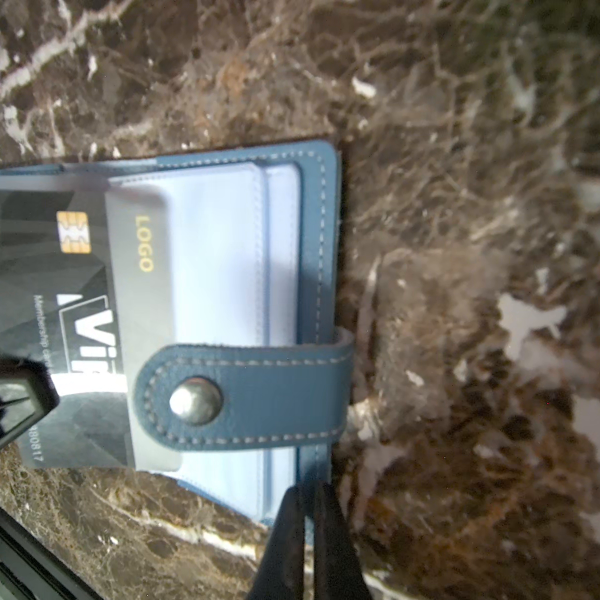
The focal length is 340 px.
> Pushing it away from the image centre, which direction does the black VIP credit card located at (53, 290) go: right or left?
left
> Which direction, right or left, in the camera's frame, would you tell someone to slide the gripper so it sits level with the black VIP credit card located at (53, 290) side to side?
left
